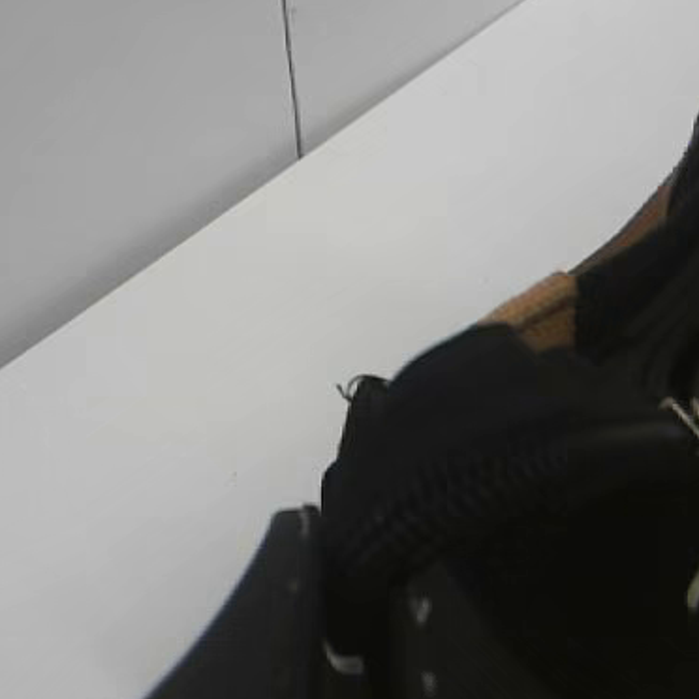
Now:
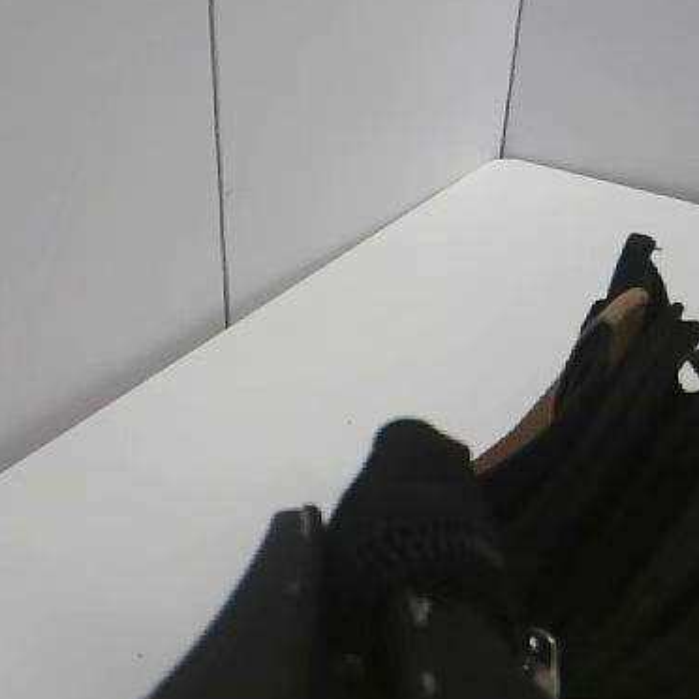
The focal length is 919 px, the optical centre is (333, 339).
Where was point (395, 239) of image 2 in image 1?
[473, 56]
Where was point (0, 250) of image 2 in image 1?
[63, 78]
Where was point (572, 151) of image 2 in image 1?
out of view
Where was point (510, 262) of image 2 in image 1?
[599, 73]
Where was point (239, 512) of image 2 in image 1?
[323, 339]
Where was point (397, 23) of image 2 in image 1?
out of view
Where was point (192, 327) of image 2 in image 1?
[264, 159]
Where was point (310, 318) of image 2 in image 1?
[386, 144]
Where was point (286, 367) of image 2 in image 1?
[363, 195]
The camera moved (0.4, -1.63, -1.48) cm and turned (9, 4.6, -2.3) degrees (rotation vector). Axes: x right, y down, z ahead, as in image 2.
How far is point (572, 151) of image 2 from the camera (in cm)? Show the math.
Same point in image 1: out of view, so can't triangulate
Depth ≈ 85.4 cm
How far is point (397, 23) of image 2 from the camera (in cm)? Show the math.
Same point in image 1: out of view, so can't triangulate
Depth ≈ 67.9 cm
